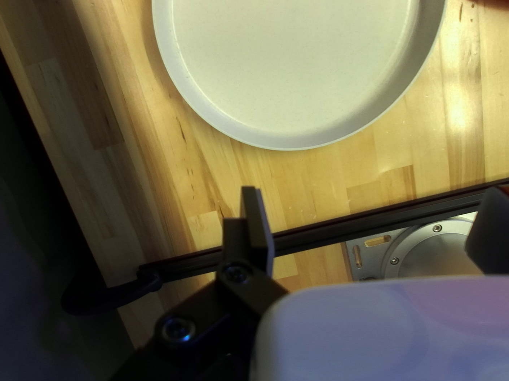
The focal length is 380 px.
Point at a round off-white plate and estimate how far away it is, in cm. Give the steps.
Position in the image: (291, 69)
Edge pixels: (169, 75), (416, 75)
Size in pixels = 416 - 169 = 247 px
True size ~ 22.4 cm
Distance from the camera = focal length * true size / size in pixels = 380 * 22.4 / 247 = 34.5 cm
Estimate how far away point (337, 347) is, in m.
0.067
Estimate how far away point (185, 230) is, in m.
0.430
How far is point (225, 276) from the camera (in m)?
0.102
